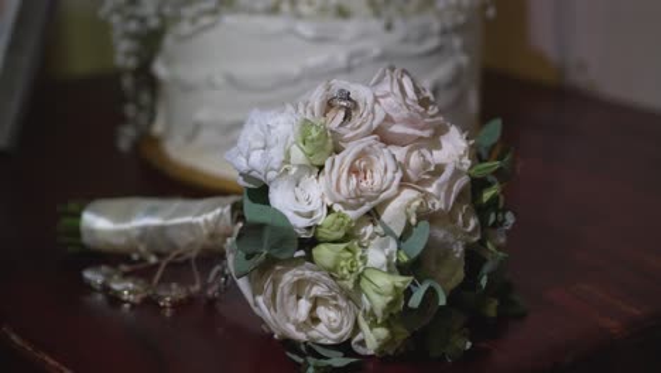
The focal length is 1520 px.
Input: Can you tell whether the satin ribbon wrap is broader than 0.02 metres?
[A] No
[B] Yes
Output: [B] Yes
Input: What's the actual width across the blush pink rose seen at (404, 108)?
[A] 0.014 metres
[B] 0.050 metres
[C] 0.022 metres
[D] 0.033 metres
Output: [B] 0.050 metres
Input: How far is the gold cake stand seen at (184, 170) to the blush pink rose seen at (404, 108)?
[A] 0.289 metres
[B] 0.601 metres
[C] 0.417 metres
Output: [C] 0.417 metres
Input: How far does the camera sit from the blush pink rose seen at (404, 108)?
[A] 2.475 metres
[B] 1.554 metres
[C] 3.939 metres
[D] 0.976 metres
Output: [D] 0.976 metres
